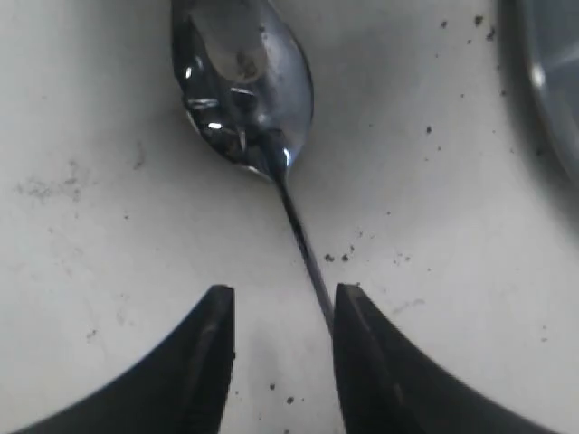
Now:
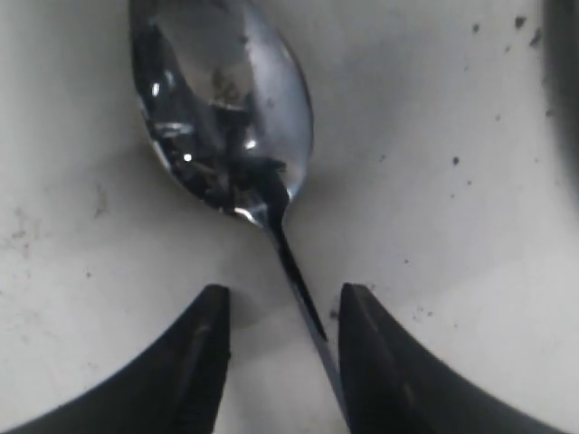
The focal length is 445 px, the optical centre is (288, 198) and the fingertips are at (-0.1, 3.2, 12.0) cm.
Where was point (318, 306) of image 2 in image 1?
[315, 250]
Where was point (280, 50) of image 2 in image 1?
[287, 38]
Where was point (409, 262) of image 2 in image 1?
[390, 214]
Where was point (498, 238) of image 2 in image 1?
[463, 195]
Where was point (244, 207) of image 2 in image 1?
[256, 166]
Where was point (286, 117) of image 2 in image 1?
[292, 90]
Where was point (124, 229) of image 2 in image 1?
[157, 180]
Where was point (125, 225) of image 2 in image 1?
[158, 177]
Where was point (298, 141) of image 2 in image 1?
[302, 112]
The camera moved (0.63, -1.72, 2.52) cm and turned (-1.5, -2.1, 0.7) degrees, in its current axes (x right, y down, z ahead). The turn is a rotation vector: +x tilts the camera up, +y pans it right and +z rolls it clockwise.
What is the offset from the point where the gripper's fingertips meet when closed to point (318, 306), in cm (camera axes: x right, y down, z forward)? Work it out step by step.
In image 1: (315, 250)
Lens distortion: small
Without the rotation = (315, 250) rotated by (1.5, 2.1, -0.7) degrees = (332, 238)
Shift in y = 238 - 306 = -68 px
Pixels from centre = 238 - 198 = 40 px
Depth = (focal length · move down - pixels from centre · move ahead) / shift = (445 · (-1.72) - 40 · 2.52) / (-68) = (-765.4 - 100.8) / (-68) = -866.2 / (-68) = 12.7 cm
Right of the camera = (x - centre x) · depth / focal length = (318 - 288) · 12.7 / 445 = 0.9 cm
Down from the camera = (y - centre y) · depth / focal length = (306 - 198) · 12.7 / 445 = 3.1 cm
From the fingertips = (right, down, depth) - fingertips = (0.9, 3.1, 12.7) - (-0.1, 3.2, 12.0) = (1.0, -0.1, 0.7) cm
Between the fingers? maybe
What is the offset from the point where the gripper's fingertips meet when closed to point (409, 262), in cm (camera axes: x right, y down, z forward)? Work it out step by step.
In image 1: (390, 214)
Lens distortion: small
Without the rotation = (390, 214) rotated by (1.5, 2.1, -0.7) degrees = (407, 201)
Shift in y = 201 - 262 = -61 px
Pixels from centre = 201 - 198 = 3 px
Depth = (focal length · move down - pixels from centre · move ahead) / shift = (445 · (-1.72) - 3 · 2.52) / (-61) = (-765.4 - 7.56) / (-61) = -772.96 / (-61) = 12.7 cm
Right of the camera = (x - centre x) · depth / focal length = (409 - 288) · 12.7 / 445 = 3.5 cm
Down from the camera = (y - centre y) · depth / focal length = (262 - 198) · 12.7 / 445 = 1.8 cm
From the fingertips = (right, down, depth) - fingertips = (3.5, 1.8, 12.7) - (-0.1, 3.2, 12.0) = (3.6, -1.4, 0.7) cm
Between the fingers? maybe
